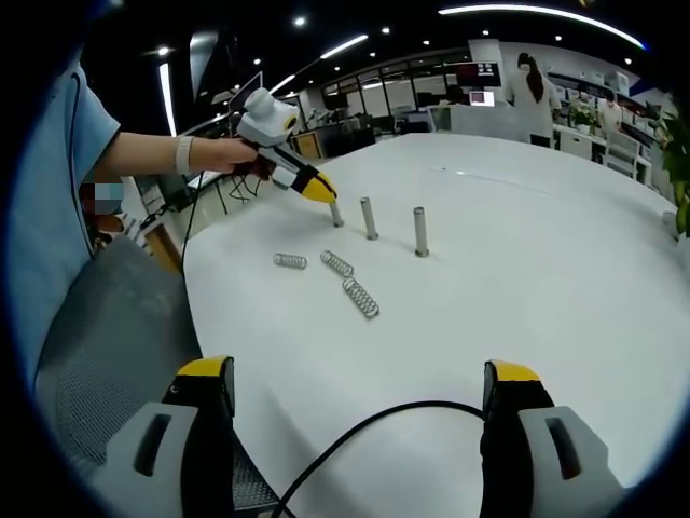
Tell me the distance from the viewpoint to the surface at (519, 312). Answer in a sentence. Along the camera's viewing axis, the surface at (519, 312) is 16.5 cm out.
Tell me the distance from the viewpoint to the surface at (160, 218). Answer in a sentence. Along the camera's viewing axis, the surface at (160, 218) is 152.6 cm out.
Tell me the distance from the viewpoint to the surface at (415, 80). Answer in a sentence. Along the camera's viewing axis, the surface at (415, 80) is 414.6 cm out.
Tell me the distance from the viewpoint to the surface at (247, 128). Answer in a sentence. Along the camera's viewing axis, the surface at (247, 128) is 24.5 cm out.
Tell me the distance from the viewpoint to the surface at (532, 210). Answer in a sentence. Along the camera's viewing axis, the surface at (532, 210) is 28.1 cm out.
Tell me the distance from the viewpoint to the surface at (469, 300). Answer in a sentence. Along the camera's viewing axis, the surface at (469, 300) is 19.2 cm out.
